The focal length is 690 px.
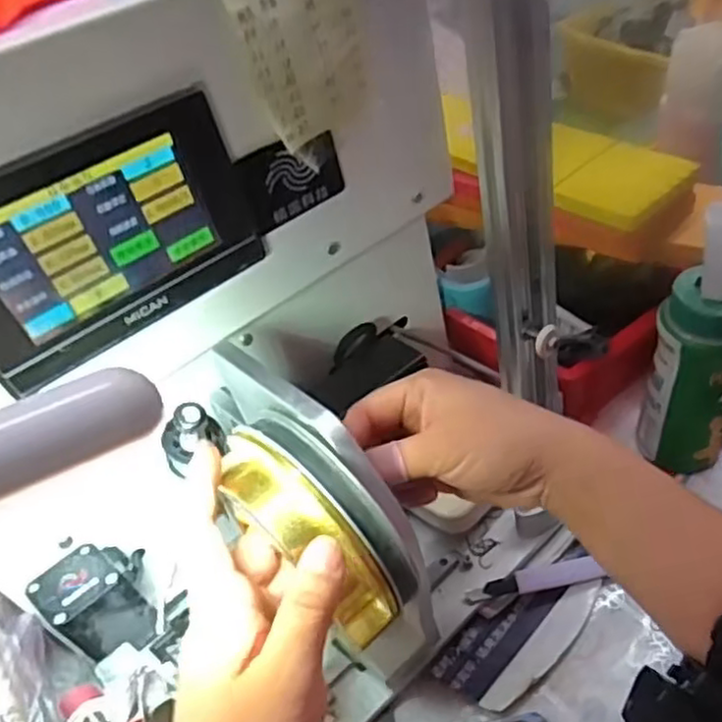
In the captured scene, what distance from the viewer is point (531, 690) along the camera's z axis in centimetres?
38.4

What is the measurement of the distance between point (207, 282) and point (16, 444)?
189mm

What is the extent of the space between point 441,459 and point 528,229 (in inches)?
5.64

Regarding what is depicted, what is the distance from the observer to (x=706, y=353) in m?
0.41

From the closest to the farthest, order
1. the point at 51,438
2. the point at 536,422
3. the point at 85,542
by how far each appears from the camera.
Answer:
the point at 51,438
the point at 536,422
the point at 85,542

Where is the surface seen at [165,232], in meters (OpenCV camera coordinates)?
(-0.085, -0.056, 0.354)

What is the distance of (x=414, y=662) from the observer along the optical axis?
15.66 inches

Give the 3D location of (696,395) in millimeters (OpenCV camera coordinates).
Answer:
(226, 22, 431)

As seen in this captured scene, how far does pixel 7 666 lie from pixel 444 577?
0.807ft

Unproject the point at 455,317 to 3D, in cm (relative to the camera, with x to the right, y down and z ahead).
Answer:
(7.9, -3.2, 56.2)

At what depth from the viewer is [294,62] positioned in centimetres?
36.2

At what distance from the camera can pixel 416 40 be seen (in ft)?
1.32

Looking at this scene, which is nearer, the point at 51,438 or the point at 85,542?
the point at 51,438

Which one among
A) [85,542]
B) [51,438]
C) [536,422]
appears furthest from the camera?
[85,542]

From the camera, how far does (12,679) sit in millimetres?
383

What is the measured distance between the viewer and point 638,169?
468 mm

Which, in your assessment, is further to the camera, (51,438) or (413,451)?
(413,451)

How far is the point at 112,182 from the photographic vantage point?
33.3 centimetres

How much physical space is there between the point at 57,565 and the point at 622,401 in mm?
402

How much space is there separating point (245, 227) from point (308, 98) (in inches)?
2.77

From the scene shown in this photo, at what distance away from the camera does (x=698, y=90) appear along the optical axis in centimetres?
56.6

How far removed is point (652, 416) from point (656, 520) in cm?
15.3

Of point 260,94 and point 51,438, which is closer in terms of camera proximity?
point 51,438
